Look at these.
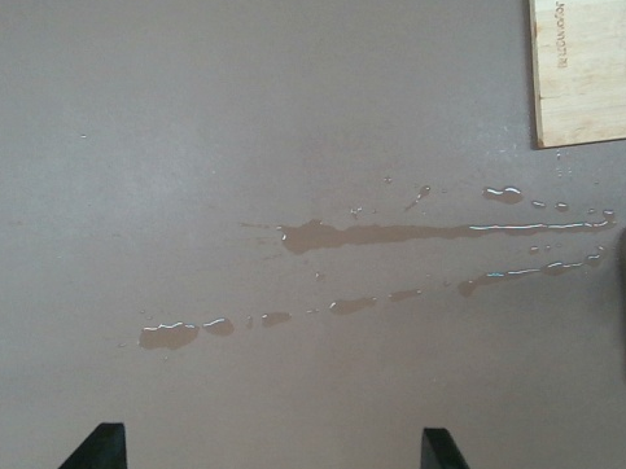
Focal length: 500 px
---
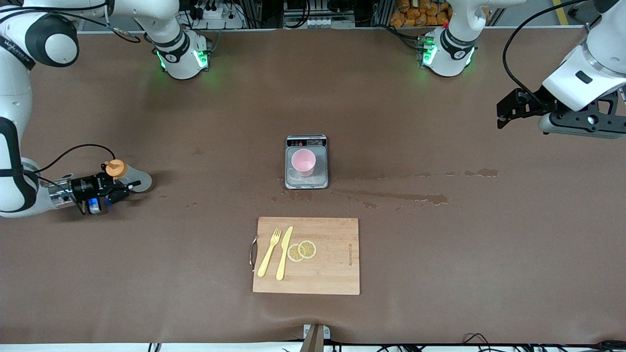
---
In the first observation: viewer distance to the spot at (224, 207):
23.6 in
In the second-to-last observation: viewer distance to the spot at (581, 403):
24.5 in
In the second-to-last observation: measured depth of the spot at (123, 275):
23.8 in
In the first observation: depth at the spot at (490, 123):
23.3 in
